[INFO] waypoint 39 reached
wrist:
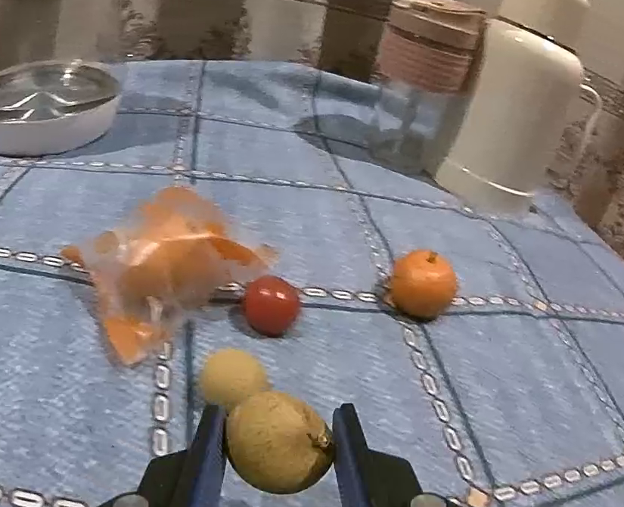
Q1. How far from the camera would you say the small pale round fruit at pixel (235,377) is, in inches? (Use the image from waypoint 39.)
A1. 6.8 inches

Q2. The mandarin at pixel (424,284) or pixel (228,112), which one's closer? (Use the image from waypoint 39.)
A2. the mandarin at pixel (424,284)

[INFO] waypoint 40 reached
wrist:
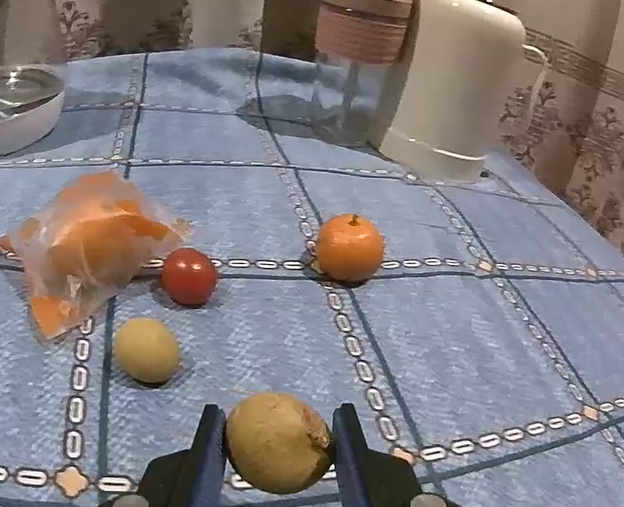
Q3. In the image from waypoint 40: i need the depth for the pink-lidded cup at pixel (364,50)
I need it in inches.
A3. 15.7 inches

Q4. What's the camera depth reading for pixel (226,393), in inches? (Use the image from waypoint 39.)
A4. 6.7 inches

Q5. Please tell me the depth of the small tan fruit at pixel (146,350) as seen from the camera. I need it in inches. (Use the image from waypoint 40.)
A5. 6.8 inches

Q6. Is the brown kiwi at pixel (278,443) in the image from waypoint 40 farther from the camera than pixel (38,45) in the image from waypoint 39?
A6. no

